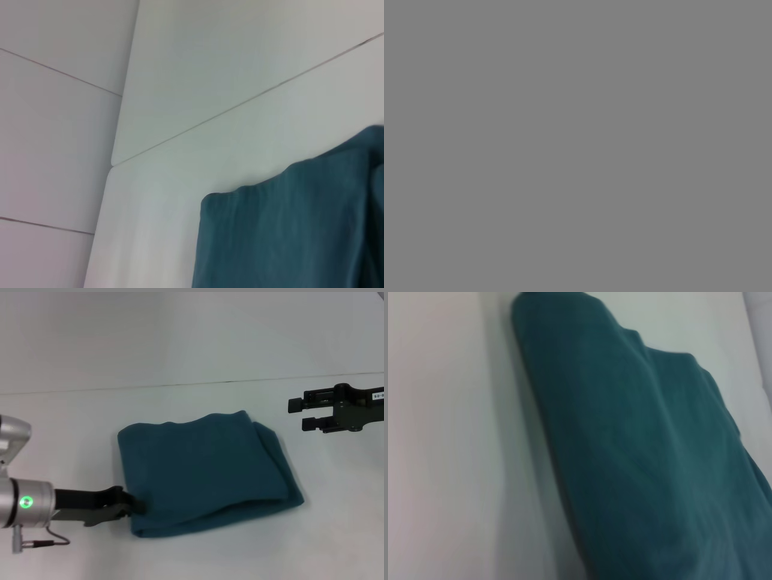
Estimate depth: the surface at x=296, y=275.
=> The camera is 35.5 cm from the surface at x=296, y=275.
Please tell me the depth of the shirt @ x=288, y=235 as seen from the camera.
=> Roughly 37.8 cm.
From where this photo was taken, how far away is the surface at x=359, y=38?
=> About 39.2 cm.
Is it the surface at x=52, y=103 or the surface at x=360, y=258 that's closer to the camera?
=> The surface at x=360, y=258 is closer.
i need the depth for the surface at x=327, y=120
=> Maybe 39.3 cm.
How far does the shirt @ x=288, y=235 sit from the surface at x=188, y=147?
=> Roughly 28.4 cm.
